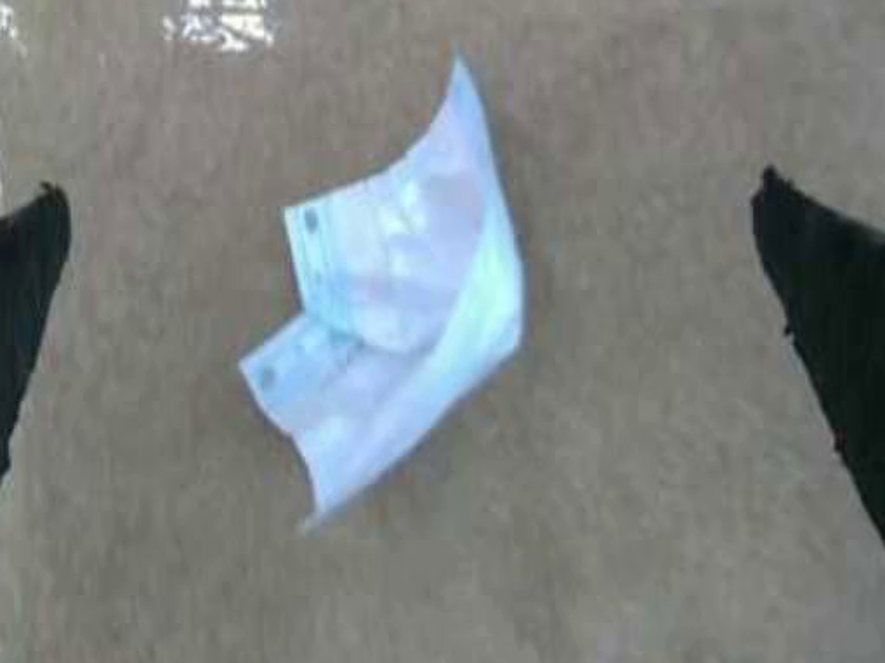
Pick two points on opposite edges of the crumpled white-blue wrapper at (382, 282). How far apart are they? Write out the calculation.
True span ≈ 8.9 cm
Endpoints: (309, 199), (475, 388)
Span in the image = √((475 − 309)² + (388 − 199)²) = 252 px
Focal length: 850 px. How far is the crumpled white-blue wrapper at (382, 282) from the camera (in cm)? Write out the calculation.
Depth = focal length × true span ÷ span in the image = 850 × 8.9 ÷ 252 = 30.0 cm
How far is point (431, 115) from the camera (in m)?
0.338
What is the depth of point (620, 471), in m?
0.315
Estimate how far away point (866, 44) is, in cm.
31.3
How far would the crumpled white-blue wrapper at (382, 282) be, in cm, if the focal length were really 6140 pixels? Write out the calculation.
Depth = focal length × true span ÷ span in the image = 6140 × 8.9 ÷ 252 = 216.8 cm
